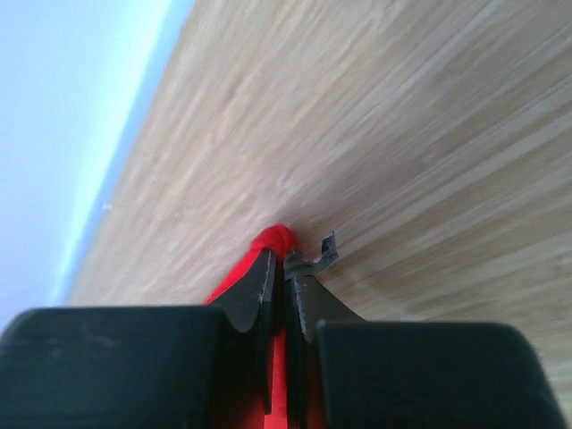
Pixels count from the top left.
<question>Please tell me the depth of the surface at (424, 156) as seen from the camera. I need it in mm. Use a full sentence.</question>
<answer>In camera coordinates, the surface at (424, 156) has a depth of 113 millimetres.</answer>
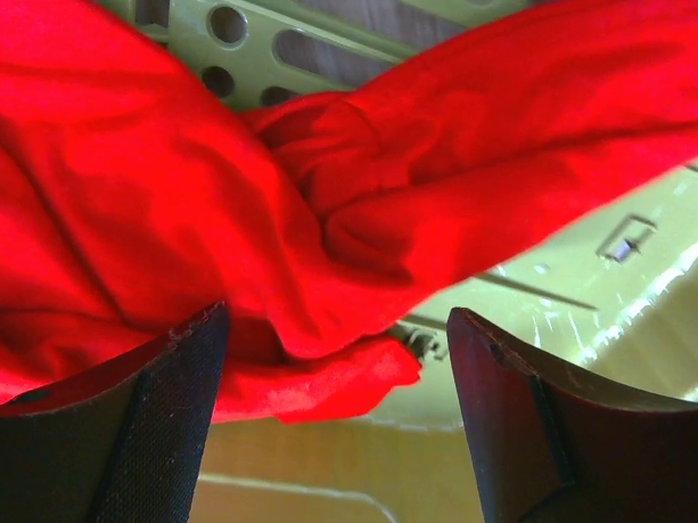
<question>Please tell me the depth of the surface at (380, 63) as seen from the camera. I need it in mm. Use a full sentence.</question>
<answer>In camera coordinates, the surface at (380, 63) has a depth of 124 millimetres.</answer>
